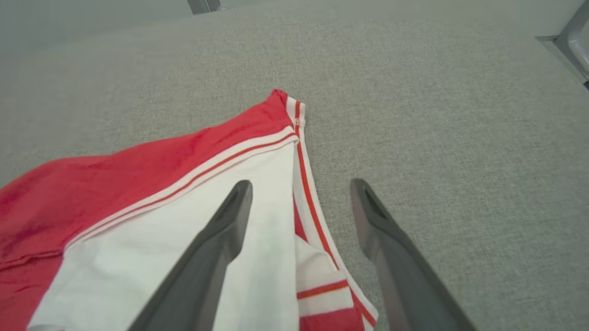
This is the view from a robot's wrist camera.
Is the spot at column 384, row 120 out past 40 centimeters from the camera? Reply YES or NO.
NO
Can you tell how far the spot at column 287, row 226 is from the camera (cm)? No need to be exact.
Somewhere near 16 centimeters.
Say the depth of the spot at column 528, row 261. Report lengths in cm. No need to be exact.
The spot at column 528, row 261 sits about 14 centimeters away.
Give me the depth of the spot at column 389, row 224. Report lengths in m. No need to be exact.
Around 0.08 meters.
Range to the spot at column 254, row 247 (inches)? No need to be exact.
I'd say 6 inches.
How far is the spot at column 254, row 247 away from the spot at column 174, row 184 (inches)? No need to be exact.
Estimated: 3 inches.
